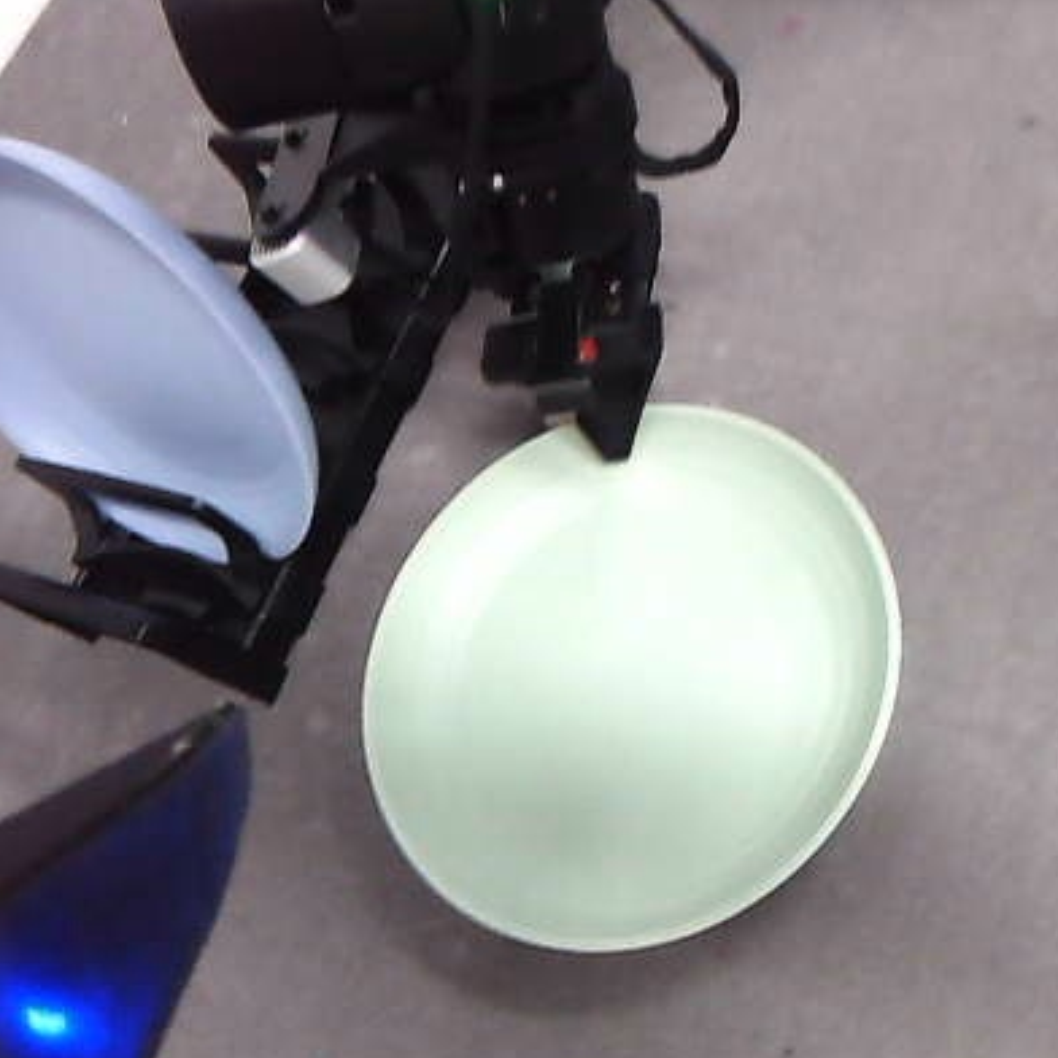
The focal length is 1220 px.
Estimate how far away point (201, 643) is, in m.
0.47
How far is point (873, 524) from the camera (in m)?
0.45
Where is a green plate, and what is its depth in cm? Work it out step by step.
Pixel: (632, 681)
Opposite edges: (427, 883), (835, 474)
Size in pixels = √((835 - 427)² + (883 - 474)²) = 578 px
True size ≈ 20.2 cm
Distance = focal length · true size / size in pixels = 1220 · 20.2 / 578 = 42.6 cm
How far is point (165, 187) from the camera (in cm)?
67.6
